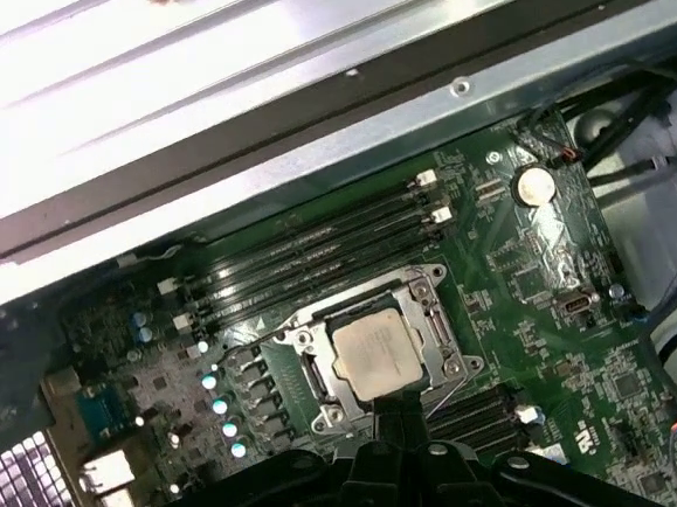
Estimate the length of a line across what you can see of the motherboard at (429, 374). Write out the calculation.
Real size ≈ 28.7 cm
Edges: (128, 482), (635, 301)
Apparent size = sqrt((635 - 128)^2 + (482 - 301)^2) = 538 px
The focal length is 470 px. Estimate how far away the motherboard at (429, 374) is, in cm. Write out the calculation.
Distance = focal length * real size / apparent size = 470 * 28.7 / 538 = 25.1 cm
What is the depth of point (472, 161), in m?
0.254
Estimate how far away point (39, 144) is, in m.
0.282
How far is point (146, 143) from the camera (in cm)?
28.5
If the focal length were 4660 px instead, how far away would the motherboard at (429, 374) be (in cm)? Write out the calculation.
Distance = focal length * real size / apparent size = 4660 * 28.7 / 538 = 248.6 cm
